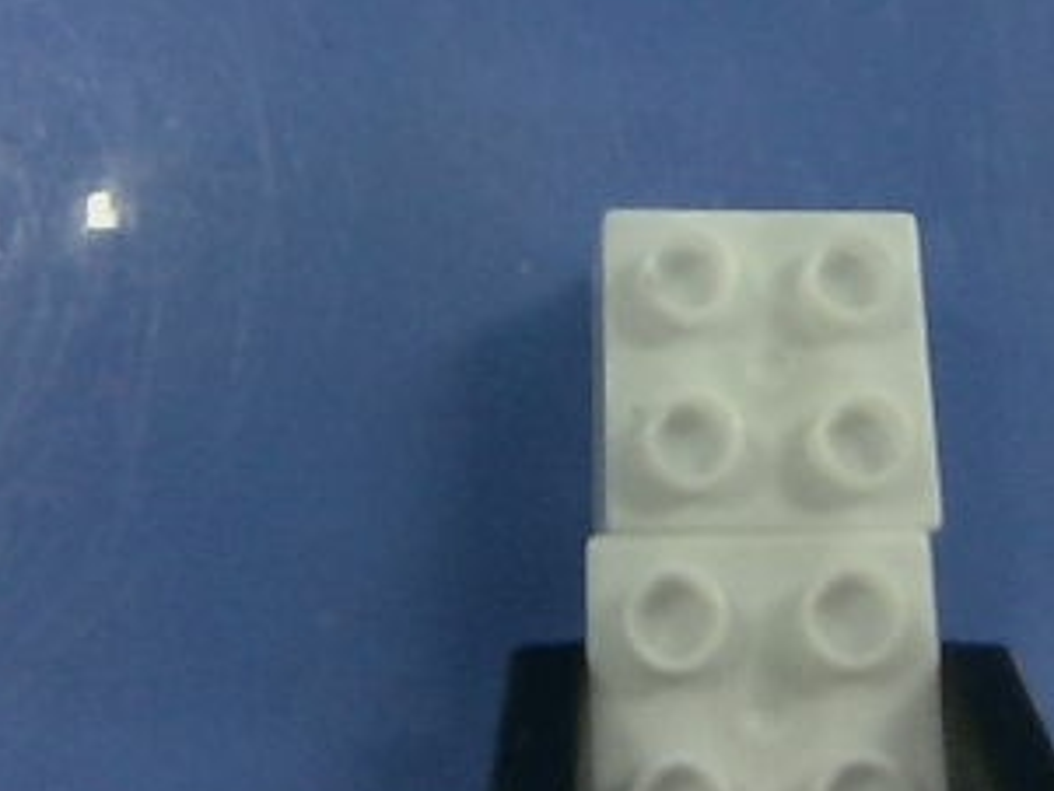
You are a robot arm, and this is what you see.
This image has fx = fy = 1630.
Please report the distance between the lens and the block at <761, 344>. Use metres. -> About 0.156 metres from the camera.
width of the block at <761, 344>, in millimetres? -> The block at <761, 344>: about 31 millimetres.
